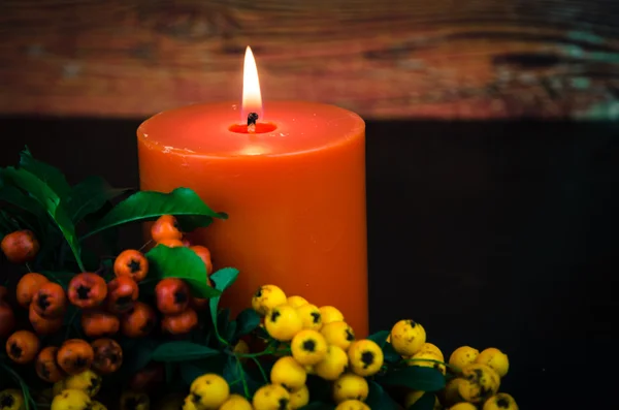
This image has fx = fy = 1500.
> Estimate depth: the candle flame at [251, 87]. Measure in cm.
The distance from the camera to the candle flame at [251, 87] is 43.3 cm.
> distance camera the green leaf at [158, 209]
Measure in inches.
Measured from the camera, the green leaf at [158, 209] is 15.4 in away.
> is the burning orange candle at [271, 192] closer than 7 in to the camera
No
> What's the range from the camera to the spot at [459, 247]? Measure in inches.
The range from the camera to the spot at [459, 247] is 22.2 in.
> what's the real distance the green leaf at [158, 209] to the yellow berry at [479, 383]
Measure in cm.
The yellow berry at [479, 383] lies at a distance from the green leaf at [158, 209] of about 9.4 cm.
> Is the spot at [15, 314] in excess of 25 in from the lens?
No
